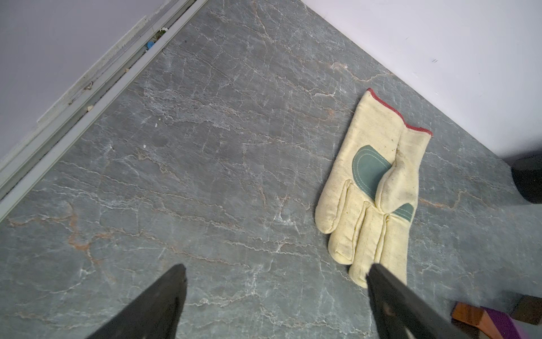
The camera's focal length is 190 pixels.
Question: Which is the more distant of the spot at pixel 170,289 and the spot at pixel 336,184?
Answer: The spot at pixel 336,184.

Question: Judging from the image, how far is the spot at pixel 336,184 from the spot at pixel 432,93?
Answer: 12.3 inches.

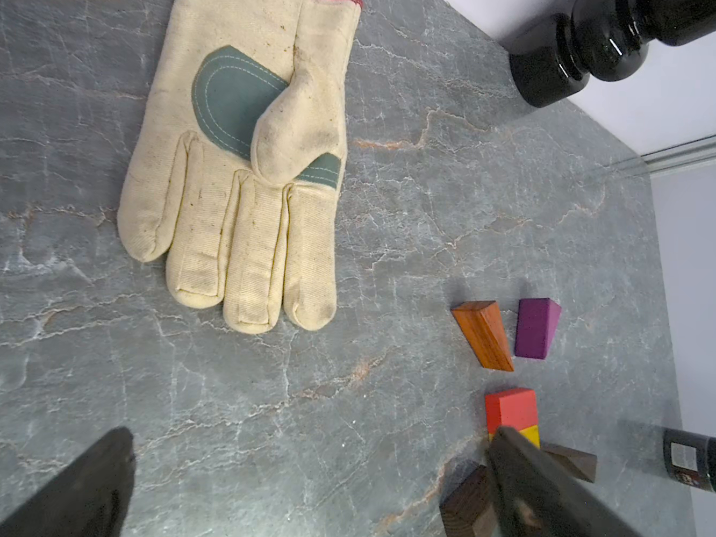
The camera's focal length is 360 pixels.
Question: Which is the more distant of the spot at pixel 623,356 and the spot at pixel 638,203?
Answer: The spot at pixel 638,203.

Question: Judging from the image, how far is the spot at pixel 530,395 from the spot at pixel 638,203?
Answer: 19.6 inches.

